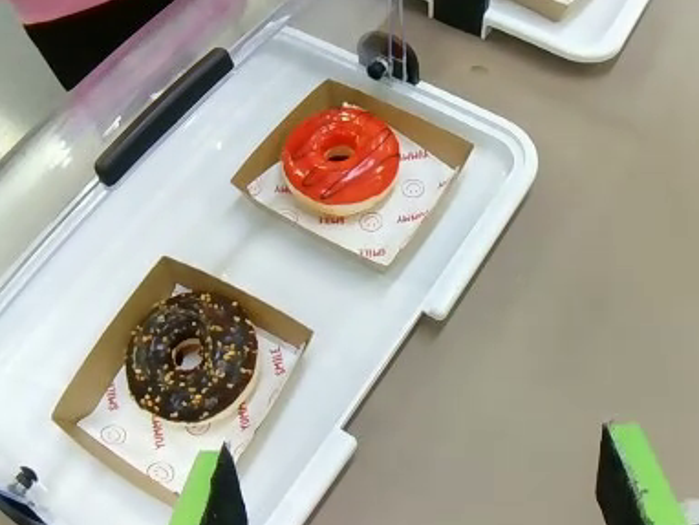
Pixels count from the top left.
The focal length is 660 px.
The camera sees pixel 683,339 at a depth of 0.446 metres.
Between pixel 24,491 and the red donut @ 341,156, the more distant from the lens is the red donut @ 341,156.
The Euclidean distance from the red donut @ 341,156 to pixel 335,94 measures 0.066 metres.
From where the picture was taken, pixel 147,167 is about 0.544 metres away.
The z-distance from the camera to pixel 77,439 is 0.406 metres.
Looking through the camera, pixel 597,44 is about 0.560 metres away.
